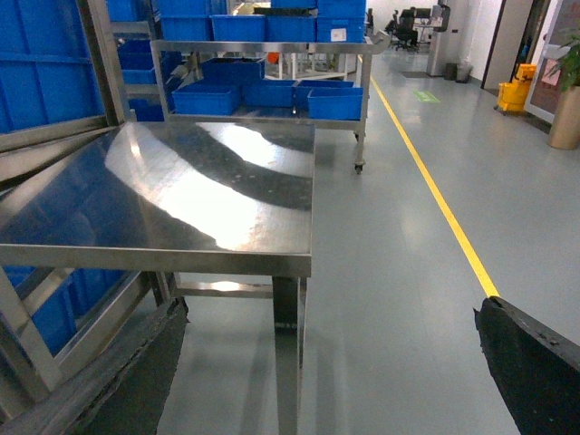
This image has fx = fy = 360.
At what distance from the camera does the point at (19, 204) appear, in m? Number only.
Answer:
0.620
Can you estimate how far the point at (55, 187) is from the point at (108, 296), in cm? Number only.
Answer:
59.9
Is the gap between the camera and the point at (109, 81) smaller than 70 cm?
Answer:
No.
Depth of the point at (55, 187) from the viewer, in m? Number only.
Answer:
0.677
